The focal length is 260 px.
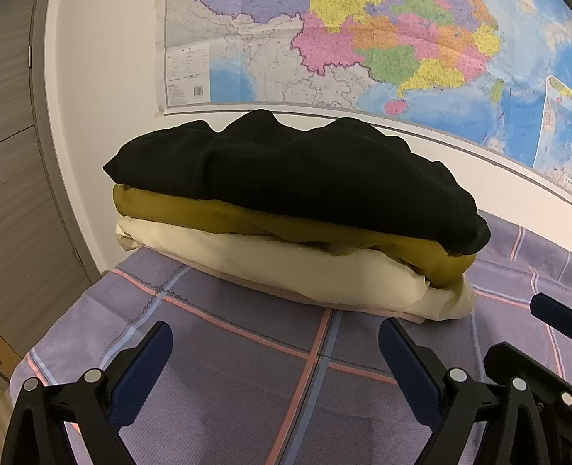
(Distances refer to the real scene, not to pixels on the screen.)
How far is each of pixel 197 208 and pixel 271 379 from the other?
0.170 metres

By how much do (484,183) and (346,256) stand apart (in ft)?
1.109

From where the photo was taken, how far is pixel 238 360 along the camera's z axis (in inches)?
7.71

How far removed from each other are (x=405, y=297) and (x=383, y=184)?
0.330 feet

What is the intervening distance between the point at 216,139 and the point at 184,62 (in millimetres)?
362

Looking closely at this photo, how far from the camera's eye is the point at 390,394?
0.169m

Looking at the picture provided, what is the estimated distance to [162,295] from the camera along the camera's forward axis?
0.813 feet

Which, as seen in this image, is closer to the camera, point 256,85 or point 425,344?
point 425,344

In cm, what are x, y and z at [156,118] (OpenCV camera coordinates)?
(-32.0, -29.3, 53.8)

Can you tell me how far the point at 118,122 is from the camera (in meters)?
0.595

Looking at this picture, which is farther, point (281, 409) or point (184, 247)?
point (184, 247)

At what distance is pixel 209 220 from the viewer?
0.773 feet

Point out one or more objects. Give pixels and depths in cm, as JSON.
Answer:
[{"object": "bed", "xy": [231, 400], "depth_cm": 16.5}]

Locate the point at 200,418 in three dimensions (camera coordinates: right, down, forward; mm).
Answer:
(-64, 142, 148)

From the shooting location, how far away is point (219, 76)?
0.429 metres

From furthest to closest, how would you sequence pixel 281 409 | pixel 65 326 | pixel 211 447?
pixel 65 326 → pixel 281 409 → pixel 211 447

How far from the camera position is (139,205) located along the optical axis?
286mm

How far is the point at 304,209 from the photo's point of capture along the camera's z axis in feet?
0.647
